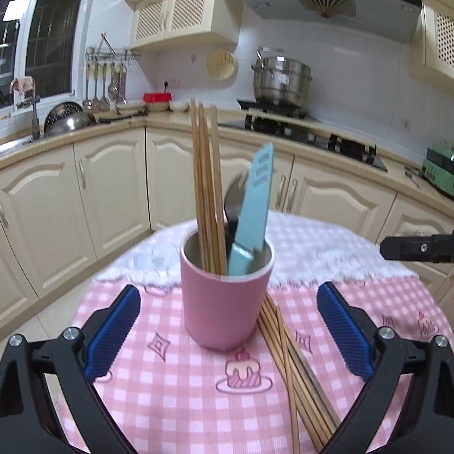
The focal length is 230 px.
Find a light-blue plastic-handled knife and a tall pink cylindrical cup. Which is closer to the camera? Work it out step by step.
Light-blue plastic-handled knife: pixel (251, 216), depth: about 21.0 cm
Tall pink cylindrical cup: pixel (224, 300), depth: about 16.9 cm
Comparison: 16.9 < 21.0
Closer to the camera: tall pink cylindrical cup
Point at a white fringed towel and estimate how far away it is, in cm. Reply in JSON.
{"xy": [317, 249], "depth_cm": 37.3}
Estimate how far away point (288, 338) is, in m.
0.225
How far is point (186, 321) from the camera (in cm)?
22.0
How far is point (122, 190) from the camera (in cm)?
113.5
